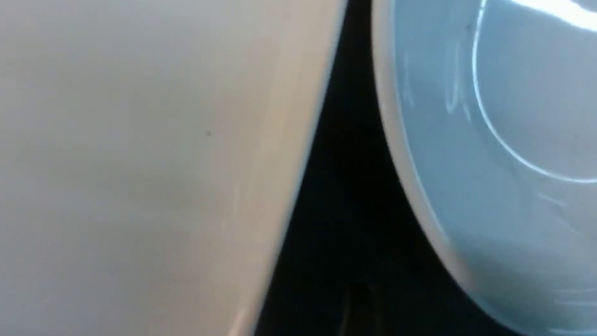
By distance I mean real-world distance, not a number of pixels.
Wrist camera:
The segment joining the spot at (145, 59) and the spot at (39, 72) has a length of 1.0 in.
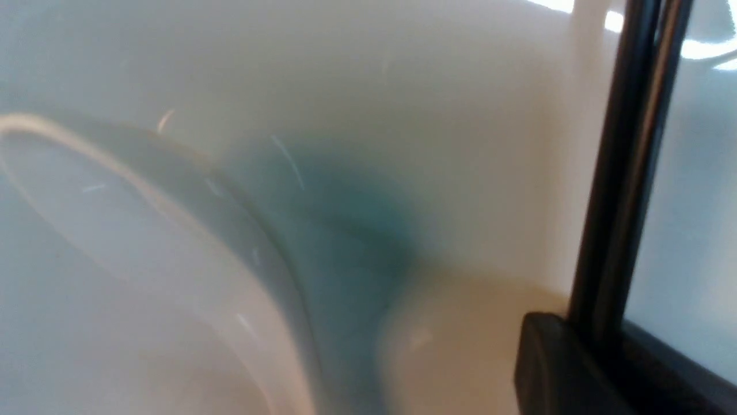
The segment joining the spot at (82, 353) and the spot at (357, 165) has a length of 3.8 in.
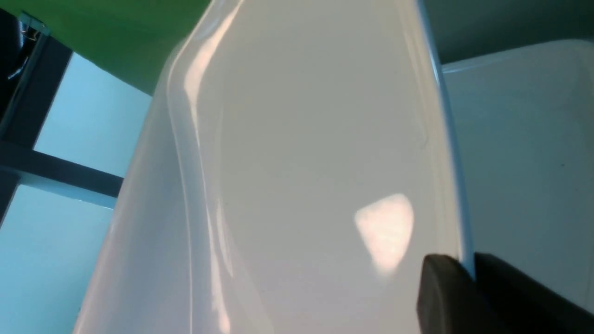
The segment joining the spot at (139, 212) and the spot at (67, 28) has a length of 8.4 in.
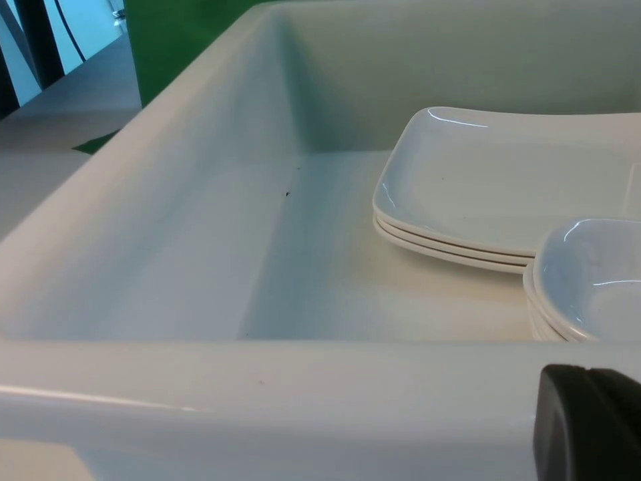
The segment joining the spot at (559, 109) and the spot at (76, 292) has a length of 19.0 in.
